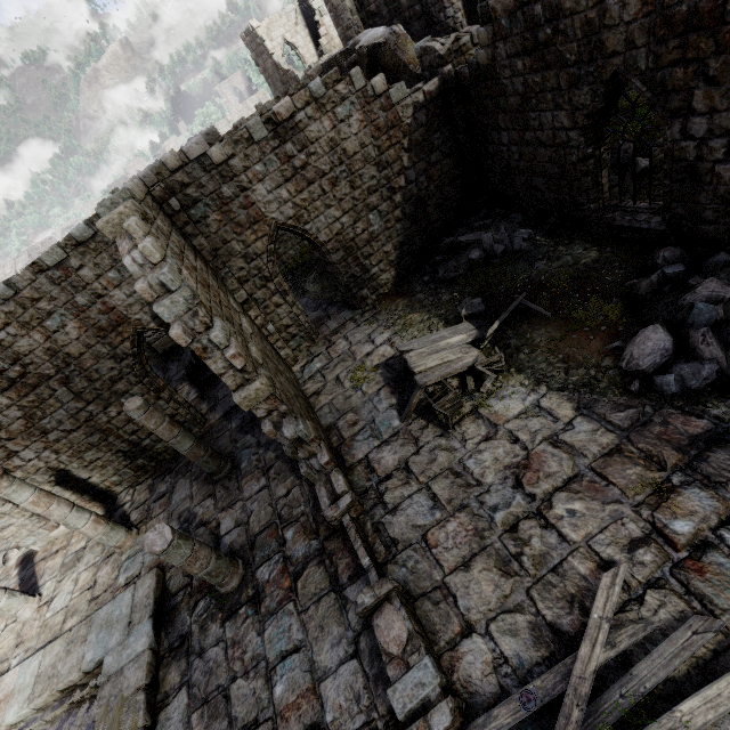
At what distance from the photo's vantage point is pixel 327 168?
1081 cm

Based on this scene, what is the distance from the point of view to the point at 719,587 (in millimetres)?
4613

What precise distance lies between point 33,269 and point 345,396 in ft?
28.7

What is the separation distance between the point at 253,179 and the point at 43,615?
13683 mm

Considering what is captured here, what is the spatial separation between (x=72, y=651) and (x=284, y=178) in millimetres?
13035

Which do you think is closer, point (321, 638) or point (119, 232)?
point (321, 638)

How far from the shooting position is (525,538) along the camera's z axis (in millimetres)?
6000

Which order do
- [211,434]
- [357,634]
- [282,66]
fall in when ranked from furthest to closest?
[282,66] > [211,434] > [357,634]

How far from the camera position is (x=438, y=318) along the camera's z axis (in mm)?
11047

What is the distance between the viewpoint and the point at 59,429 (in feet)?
37.4

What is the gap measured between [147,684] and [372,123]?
14.5m

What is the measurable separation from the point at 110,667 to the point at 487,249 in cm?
1397

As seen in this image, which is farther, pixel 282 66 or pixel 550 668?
pixel 282 66

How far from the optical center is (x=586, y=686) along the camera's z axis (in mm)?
4422

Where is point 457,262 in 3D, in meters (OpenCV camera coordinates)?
(3.02, -3.32, 11.88)

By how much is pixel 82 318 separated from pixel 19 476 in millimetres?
5812

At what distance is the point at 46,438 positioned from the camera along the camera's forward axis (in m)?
11.4

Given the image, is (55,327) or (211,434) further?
(211,434)

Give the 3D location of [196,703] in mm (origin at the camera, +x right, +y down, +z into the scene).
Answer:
(-3068, 6167, 6656)

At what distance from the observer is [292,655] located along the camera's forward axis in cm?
645

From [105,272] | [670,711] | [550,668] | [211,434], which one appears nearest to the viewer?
[670,711]

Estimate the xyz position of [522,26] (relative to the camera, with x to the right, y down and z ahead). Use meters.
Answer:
(3.46, -7.40, 7.99)

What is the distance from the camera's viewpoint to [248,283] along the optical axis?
11469mm
